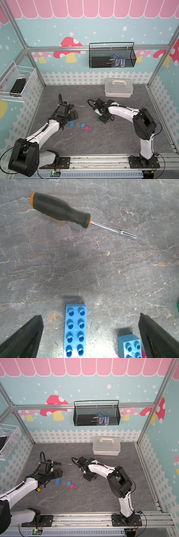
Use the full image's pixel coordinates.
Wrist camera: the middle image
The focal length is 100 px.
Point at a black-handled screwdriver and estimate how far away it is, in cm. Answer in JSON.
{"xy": [60, 208], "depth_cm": 15.4}
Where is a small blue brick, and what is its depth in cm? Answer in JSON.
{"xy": [129, 346], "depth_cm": 15.6}
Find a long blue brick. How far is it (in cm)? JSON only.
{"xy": [75, 330], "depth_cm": 14.4}
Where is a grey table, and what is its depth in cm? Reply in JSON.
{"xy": [6, 257], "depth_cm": 15.5}
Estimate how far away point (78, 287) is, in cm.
17.3
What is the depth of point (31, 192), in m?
0.18
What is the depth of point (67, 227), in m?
0.18
